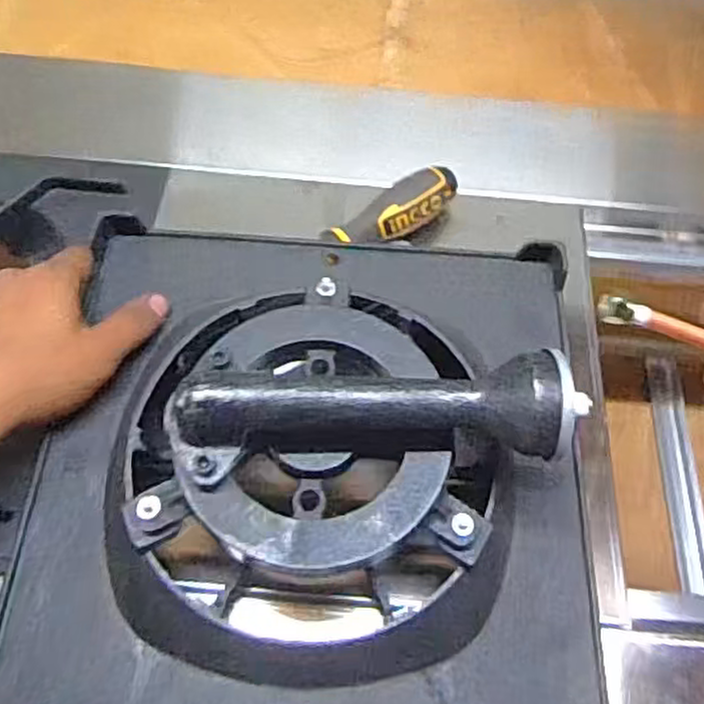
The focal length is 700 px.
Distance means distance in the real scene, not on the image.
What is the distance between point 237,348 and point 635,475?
0.54 metres

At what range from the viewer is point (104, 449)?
39.2 cm

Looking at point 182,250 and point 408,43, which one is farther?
point 408,43

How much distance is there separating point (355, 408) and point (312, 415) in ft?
0.06

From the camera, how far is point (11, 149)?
536 millimetres

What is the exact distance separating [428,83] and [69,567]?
0.87 metres

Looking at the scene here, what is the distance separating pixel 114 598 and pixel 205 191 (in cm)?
28.7

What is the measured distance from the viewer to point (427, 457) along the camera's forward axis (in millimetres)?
339

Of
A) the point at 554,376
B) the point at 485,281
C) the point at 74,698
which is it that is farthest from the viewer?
the point at 485,281

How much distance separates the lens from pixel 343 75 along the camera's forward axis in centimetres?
101.4

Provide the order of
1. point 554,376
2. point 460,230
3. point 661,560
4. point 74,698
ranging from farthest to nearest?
1. point 661,560
2. point 460,230
3. point 74,698
4. point 554,376

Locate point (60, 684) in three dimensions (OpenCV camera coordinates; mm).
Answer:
(-138, 157, 344)

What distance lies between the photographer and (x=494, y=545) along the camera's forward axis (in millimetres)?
371

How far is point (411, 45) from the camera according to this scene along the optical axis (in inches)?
41.25

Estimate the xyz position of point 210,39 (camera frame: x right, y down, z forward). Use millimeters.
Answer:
(-206, -459, 1019)

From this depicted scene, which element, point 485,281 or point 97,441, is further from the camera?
point 485,281

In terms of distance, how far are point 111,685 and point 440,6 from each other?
1053mm

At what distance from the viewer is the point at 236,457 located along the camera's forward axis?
32.9 cm

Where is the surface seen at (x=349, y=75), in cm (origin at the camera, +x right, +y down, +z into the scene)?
(-0.2, -40.6, 101.4)

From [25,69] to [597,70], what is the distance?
32.94 inches

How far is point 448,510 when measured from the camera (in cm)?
33.9

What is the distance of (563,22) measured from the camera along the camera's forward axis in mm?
1098

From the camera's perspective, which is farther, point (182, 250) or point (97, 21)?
point (97, 21)
